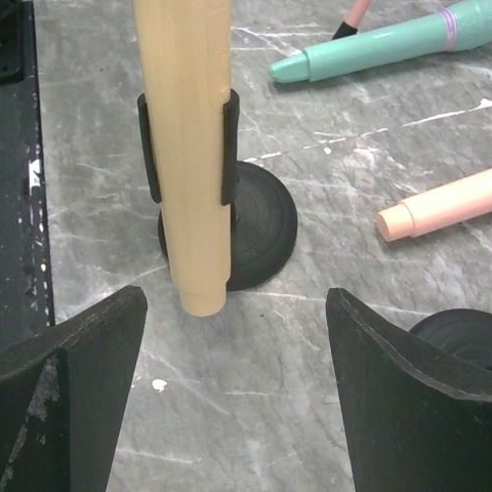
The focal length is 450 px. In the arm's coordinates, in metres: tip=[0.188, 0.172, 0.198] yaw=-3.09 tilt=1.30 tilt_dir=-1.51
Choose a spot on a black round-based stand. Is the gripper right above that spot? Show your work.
Black round-based stand: at (263, 207)
Where the gripper would land: (252, 378)
Gap right in the image ≈ 0.011 m
Gap up in the image ≈ 0.134 m
Image right, in the arm's axes = (cos(yaw), sin(yaw)) = (cos(-3.09), sin(-3.09)) = (-0.999, -0.052)
Image up, in the arm's axes = (-sin(yaw), cos(yaw)) = (0.052, -0.999)
Move = gap right × image right + gap up × image up = 0.011 × (-0.999, -0.052) + 0.134 × (0.052, -0.999) = (-0.004, -0.134) m
Goal = tip + move = (0.188, 0.172) + (-0.004, -0.134) = (0.184, 0.038) m
Distance to move = √((-0.004)² + (-0.134)²) = 0.134 m
Lined up (within 0.02 m)? 0.134 ≥ 0.02, so no
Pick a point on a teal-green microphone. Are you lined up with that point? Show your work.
Teal-green microphone: at (321, 64)
Where the gripper would land: (252, 378)
Gap right in the image ≈ 0.065 m
Gap up in the image ≈ 0.278 m
Image right, in the arm's axes = (cos(yaw), sin(yaw)) = (cos(-3.09), sin(-3.09)) = (-0.999, -0.052)
Image up, in the arm's axes = (-sin(yaw), cos(yaw)) = (0.052, -0.999)
Move = gap right × image right + gap up × image up = 0.065 × (-0.999, -0.052) + 0.278 × (0.052, -0.999) = (-0.050, -0.281) m
Goal = tip + move = (0.188, 0.172) + (-0.050, -0.281) = (0.138, -0.109) m
Distance to move = √((-0.050)² + (-0.281)²) = 0.285 m
Lined up (within 0.02 m)? 0.285 ≥ 0.02, so no
